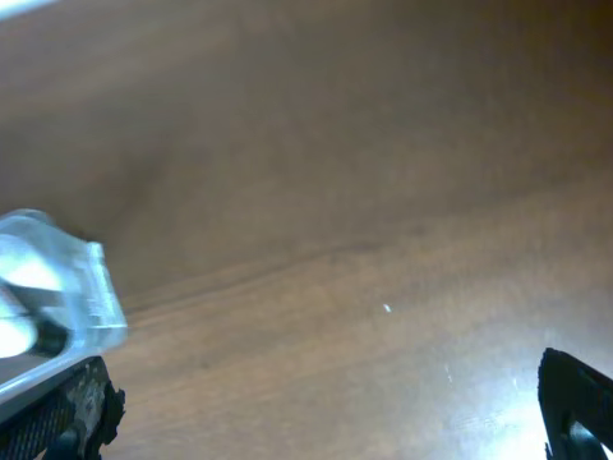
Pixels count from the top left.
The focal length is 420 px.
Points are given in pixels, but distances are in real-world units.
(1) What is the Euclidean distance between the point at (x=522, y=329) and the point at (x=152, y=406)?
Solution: Around 36.8 centimeters, point to point.
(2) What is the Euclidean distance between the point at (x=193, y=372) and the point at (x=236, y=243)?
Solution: Around 13.5 centimeters, point to point.
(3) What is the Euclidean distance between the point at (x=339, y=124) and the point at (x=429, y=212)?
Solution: Around 13.6 centimeters, point to point.
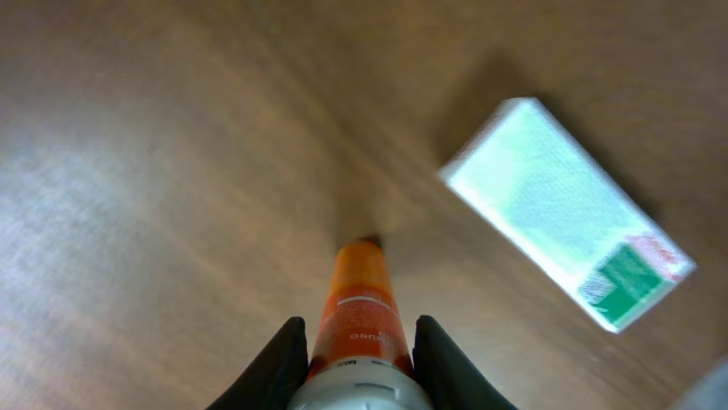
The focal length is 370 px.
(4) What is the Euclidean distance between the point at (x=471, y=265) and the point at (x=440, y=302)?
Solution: Around 2.8 centimeters, point to point.
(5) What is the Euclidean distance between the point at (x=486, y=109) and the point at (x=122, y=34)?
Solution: Around 19.0 centimeters, point to point.
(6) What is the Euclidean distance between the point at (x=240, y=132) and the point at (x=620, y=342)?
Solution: Around 24.9 centimeters, point to point.
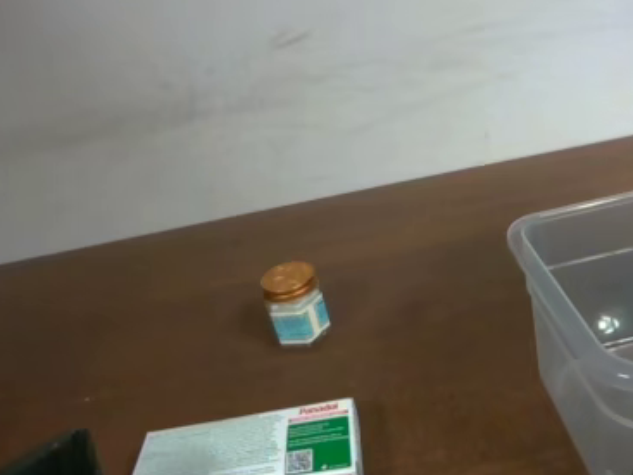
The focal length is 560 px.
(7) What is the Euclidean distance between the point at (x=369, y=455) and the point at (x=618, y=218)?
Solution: Around 18.6 centimeters, point to point.
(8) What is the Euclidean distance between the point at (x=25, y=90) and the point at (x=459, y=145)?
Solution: Around 45.8 centimeters, point to point.
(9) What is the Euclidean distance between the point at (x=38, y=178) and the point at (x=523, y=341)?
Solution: Around 54.9 centimeters, point to point.
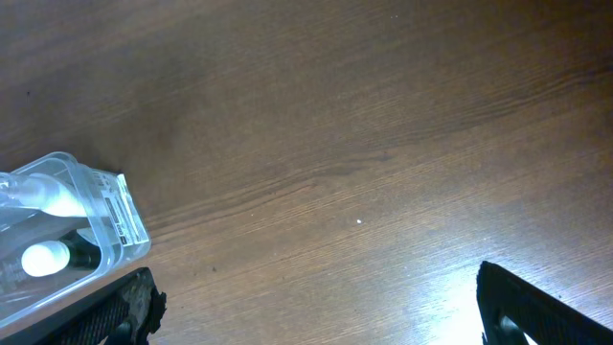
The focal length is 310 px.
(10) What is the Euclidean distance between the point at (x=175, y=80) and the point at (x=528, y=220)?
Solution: Around 48.4 centimeters, point to point.
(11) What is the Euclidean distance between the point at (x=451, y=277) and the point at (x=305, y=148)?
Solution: Around 23.8 centimeters, point to point.
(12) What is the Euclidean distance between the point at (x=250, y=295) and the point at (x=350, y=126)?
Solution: Around 24.4 centimeters, point to point.
